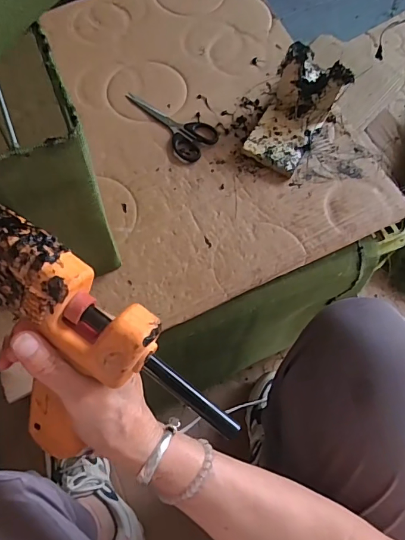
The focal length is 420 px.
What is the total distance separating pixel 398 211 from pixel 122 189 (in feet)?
1.222

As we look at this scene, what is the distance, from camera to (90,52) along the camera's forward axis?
2.148 feet

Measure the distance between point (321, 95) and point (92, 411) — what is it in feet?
1.650

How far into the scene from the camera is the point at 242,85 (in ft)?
2.107

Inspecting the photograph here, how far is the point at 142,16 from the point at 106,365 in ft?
2.148

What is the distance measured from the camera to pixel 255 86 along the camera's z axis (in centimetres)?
64.4

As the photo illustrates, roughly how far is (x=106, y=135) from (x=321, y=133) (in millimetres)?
312

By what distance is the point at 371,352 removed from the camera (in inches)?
14.22

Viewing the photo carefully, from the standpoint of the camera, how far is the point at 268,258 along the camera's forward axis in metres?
0.532

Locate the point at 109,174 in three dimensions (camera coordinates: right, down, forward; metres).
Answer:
(-0.126, -0.130, 0.571)

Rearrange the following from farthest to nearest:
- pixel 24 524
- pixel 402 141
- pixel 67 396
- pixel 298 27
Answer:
pixel 298 27
pixel 402 141
pixel 24 524
pixel 67 396

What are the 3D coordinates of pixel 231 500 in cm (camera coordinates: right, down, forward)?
(2.1, 16.4, 29.8)

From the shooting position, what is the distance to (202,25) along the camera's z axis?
68.9cm

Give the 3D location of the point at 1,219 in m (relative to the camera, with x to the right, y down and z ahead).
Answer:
(-0.120, -0.030, 0.249)

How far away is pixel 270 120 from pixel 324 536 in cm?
50.4

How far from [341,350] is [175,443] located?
170 millimetres

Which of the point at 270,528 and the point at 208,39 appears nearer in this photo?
the point at 270,528

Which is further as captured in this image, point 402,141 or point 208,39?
point 402,141

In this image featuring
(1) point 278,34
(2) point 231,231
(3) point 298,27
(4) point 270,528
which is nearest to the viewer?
(4) point 270,528

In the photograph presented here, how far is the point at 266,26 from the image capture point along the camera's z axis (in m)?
0.695

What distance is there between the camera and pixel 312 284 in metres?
0.587

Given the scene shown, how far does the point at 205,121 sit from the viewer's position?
0.612m

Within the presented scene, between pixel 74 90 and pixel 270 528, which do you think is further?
pixel 74 90
